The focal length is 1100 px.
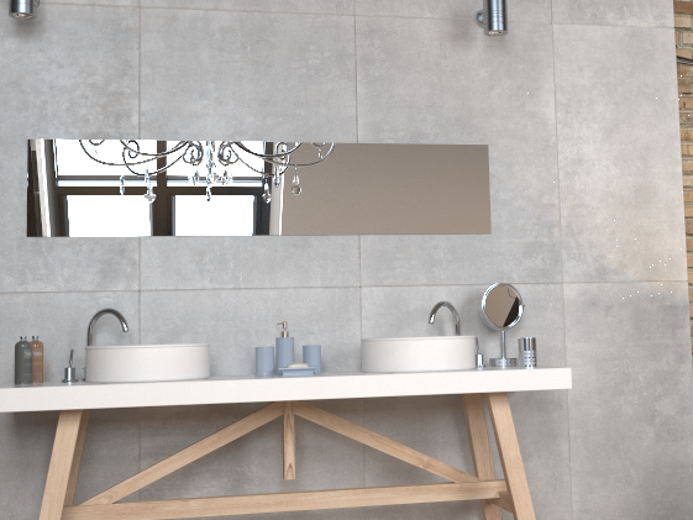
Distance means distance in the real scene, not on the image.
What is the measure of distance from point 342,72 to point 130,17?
869mm

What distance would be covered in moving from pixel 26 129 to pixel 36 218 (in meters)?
0.35

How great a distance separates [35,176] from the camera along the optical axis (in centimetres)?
430

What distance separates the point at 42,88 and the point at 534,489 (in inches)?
99.8

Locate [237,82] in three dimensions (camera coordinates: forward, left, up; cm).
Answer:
(445, 44, 72)

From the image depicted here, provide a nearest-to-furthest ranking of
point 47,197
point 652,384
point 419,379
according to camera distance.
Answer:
1. point 419,379
2. point 47,197
3. point 652,384

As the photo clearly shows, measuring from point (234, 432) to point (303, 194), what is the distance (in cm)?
100

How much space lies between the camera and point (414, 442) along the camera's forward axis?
14.6 feet

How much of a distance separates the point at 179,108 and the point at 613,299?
6.47 ft

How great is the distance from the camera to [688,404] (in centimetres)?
463

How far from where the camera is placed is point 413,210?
178 inches

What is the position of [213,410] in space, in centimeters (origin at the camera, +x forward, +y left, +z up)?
(434, 51, -58)

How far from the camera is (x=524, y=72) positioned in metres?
4.64

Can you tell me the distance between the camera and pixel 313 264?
14.6ft

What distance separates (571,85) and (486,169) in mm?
545

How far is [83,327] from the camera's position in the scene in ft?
14.1

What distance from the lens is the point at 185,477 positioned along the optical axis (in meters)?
4.31

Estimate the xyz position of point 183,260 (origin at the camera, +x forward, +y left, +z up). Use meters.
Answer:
(4.37, 0.64, 0.00)

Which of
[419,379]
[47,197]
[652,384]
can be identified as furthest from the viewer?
[652,384]

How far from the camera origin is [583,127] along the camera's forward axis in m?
4.66

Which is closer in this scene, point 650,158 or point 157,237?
point 157,237

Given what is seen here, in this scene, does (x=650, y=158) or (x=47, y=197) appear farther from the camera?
(x=650, y=158)

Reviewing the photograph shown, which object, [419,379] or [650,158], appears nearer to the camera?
[419,379]
